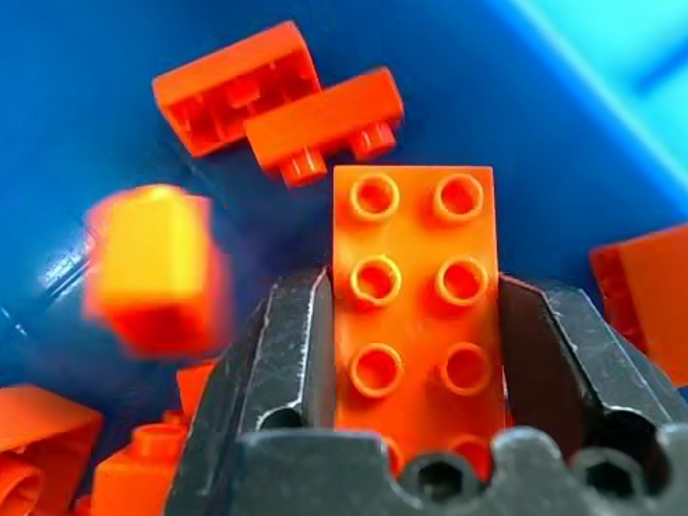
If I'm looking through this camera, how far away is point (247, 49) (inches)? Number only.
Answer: 4.5
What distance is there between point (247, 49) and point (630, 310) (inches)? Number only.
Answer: 3.8
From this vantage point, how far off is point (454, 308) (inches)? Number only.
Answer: 3.7
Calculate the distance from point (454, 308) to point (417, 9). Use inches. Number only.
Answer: 2.9
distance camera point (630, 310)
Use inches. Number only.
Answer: 4.4
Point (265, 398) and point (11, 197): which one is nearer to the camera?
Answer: point (265, 398)
